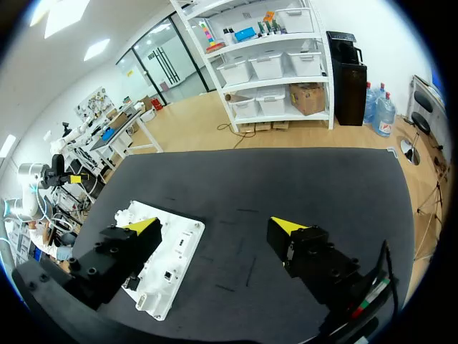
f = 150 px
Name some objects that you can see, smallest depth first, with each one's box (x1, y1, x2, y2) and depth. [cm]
1. white plastic panel: [115, 201, 205, 321]; 24.1 cm
2. white plastic bin: [287, 49, 321, 76]; 86.8 cm
3. white plastic bin: [249, 50, 283, 80]; 102.5 cm
4. white metal shelf: [222, 70, 329, 93]; 105.2 cm
5. cardboard box: [290, 83, 325, 115]; 111.9 cm
6. white plastic bin: [217, 57, 253, 85]; 120.1 cm
7. white plastic bin: [255, 85, 286, 116]; 131.9 cm
8. white metal shelf: [235, 104, 329, 124]; 135.6 cm
9. cardboard box: [273, 121, 289, 130]; 147.7 cm
10. white plastic bin: [229, 89, 260, 118]; 150.0 cm
11. cardboard box: [109, 113, 128, 130]; 152.1 cm
12. cardboard box: [255, 122, 271, 131]; 157.5 cm
13. cardboard box: [239, 123, 255, 133]; 168.8 cm
14. cardboard box: [140, 96, 152, 112]; 323.2 cm

